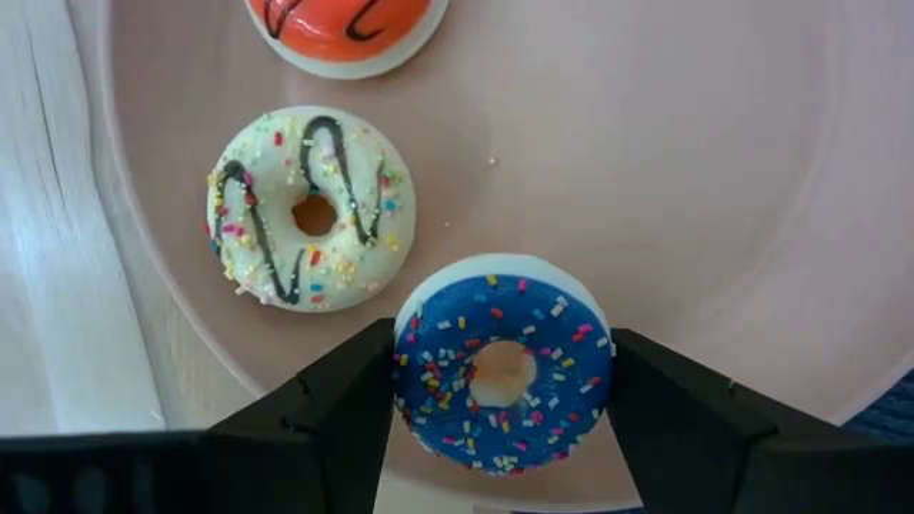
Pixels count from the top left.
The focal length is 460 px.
Slicing the image top to bottom at a point between the small blue sprinkled donut at pixel (501,374) and the white drizzled donut at pixel (310,210), would the small blue sprinkled donut at pixel (501,374) be in the left or right half? right
If this photo were rotated 180 degrees, which would then sit nearer the bottom edge, the small blue sprinkled donut at pixel (501,374) or the white drizzled donut at pixel (310,210)? the white drizzled donut
As a shutter curtain closes across the frame starting from the right, which is hidden last, the small blue sprinkled donut at pixel (501,374) or the white drizzled donut at pixel (310,210)? the white drizzled donut
